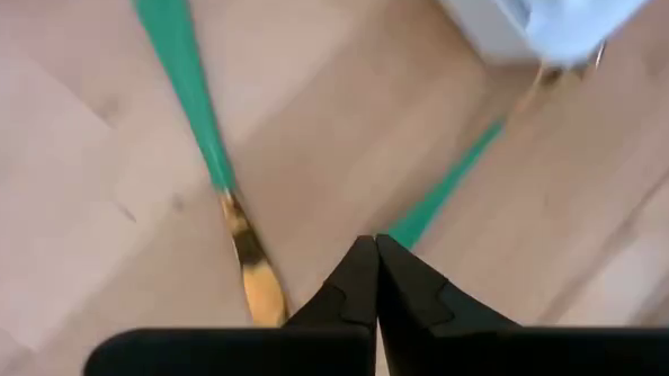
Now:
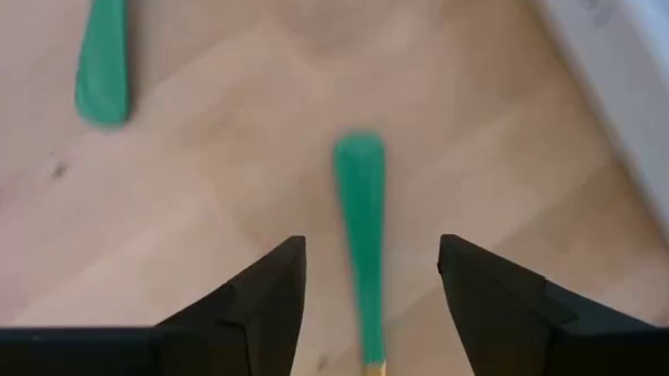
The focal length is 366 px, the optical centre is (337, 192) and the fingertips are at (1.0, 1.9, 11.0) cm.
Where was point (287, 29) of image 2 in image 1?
out of view
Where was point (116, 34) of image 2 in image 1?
out of view
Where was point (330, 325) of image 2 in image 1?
[176, 162]
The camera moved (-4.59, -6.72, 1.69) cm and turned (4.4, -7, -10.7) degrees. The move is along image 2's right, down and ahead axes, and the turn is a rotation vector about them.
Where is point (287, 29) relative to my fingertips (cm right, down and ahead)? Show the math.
Same point in image 1: out of view, so can't triangulate
Depth by eye ≈ 14.7 cm
Right of the camera = (x − centre x) × depth / focal length = (287 − 337) × 14.7 / 366 = -2.0 cm
Down from the camera = (y − centre y) × depth / focal length = (29 − 192) × 14.7 / 366 = -6.5 cm
Offset = (right, down, depth) − fingertips = (-2.0, -6.5, 14.7) − (1.0, 1.9, 11.0) = (-3.0, -8.4, 3.7) cm
Is that point where the fingertips would close? no
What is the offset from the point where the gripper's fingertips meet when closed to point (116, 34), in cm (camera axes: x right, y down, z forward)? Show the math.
Same point in image 1: out of view, so can't triangulate
Depth by eye ≈ 13.9 cm
Right of the camera = (x − centre x) × depth / focal length = (116 − 337) × 13.9 / 366 = -8.4 cm
Down from the camera = (y − centre y) × depth / focal length = (34 − 192) × 13.9 / 366 = -6.0 cm
Offset = (right, down, depth) − fingertips = (-8.4, -6.0, 13.9) − (1.0, 1.9, 11.0) = (-9.4, -7.9, 2.9) cm
Is that point where the fingertips would close? no
